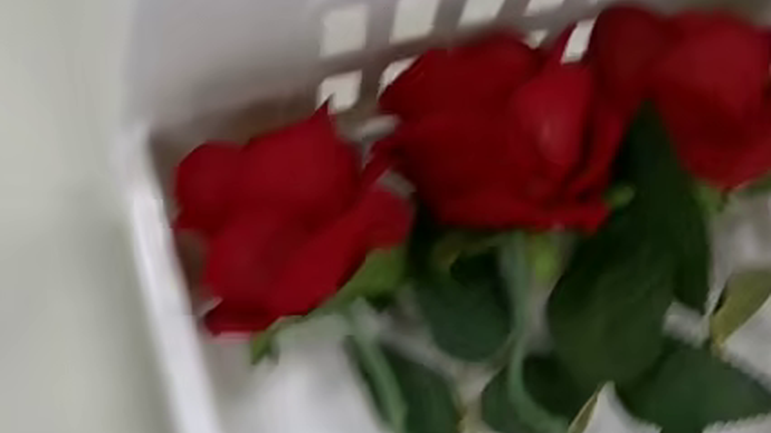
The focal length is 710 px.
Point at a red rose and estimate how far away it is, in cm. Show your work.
Pixel: (292, 220)
Edge pixels: (206, 244), (382, 188)
Size in pixels = √((382 - 206)² + (244 - 188)²) = 185 px
True size ≈ 6.0 cm
Distance from the camera = focal length × true size / size in pixels = 710 × 6.0 / 185 = 23.0 cm
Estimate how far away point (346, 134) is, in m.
0.296
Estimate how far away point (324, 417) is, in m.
0.282
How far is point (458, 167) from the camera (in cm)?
22.9
